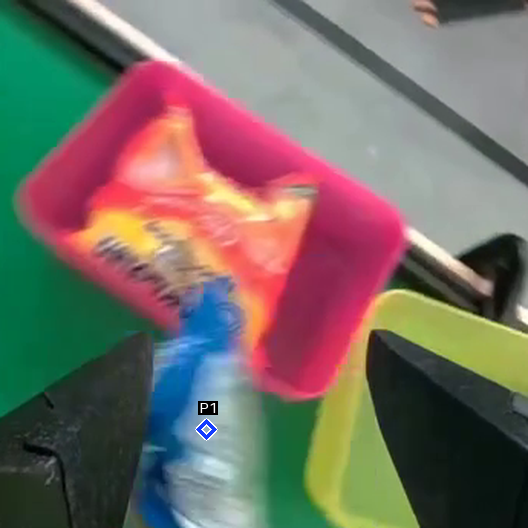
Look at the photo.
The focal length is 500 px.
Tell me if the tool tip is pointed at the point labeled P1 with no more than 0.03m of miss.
no
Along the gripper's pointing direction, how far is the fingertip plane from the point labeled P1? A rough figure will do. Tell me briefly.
0.03m more.
